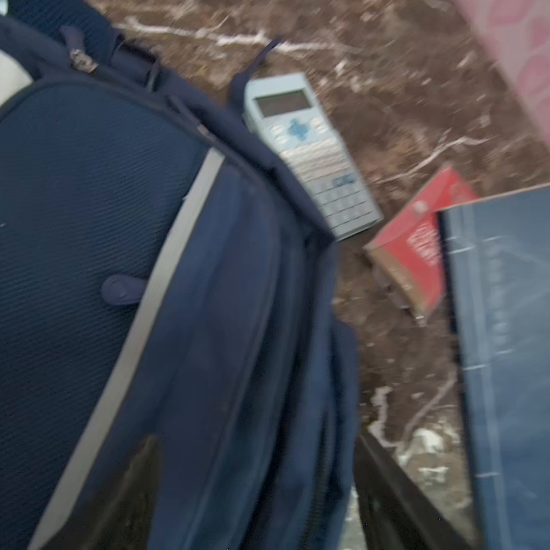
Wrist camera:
(1) If the picture were mirrored vertically, on which side of the strap at pixel x=240, y=79 would the red booklet at pixel x=402, y=250 show up, right or left?
A) left
B) right
Solution: B
(2) Which side of the red booklet at pixel x=402, y=250, right or left from the camera's view, is farther from the strap at pixel x=240, y=79 for a hand to reach in?
A) right
B) left
Solution: A
(3) In a y-up frame laid over the photo, is the y component of the offset vector from the strap at pixel x=240, y=79 toward the red booklet at pixel x=402, y=250 negative or positive?
A) negative
B) positive
Solution: A
